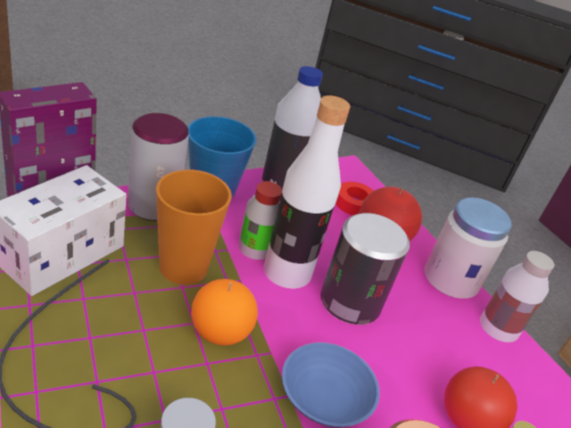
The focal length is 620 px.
Input: distance from camera to the spot at column 434, row 68 (cm)? No need to be exact.
Output: 224 centimeters
Input: Which has the larger depth value, the spot at column 356, row 300 or the bottle near column 293, row 125?
Output: the bottle near column 293, row 125
Input: Need the farther of the spot at column 499, row 134 and the bowl near column 330, row 384 from the camera.
Output: the spot at column 499, row 134
Input: whats closer to the camera the box near column 46, row 133 or the spot at column 455, row 34
Output: the box near column 46, row 133
Input: What is the distance between the camera and the can near column 363, row 268 (cm)? No need to be exact.
Output: 65 centimeters
Input: How far off is the spot at column 61, row 145 from whoever took this picture (cm)? No need to be exact.
Output: 67 centimeters
Input: What's the range from the camera to the spot at column 247, row 295 (cm)? No need to be exact.
Output: 62 centimeters
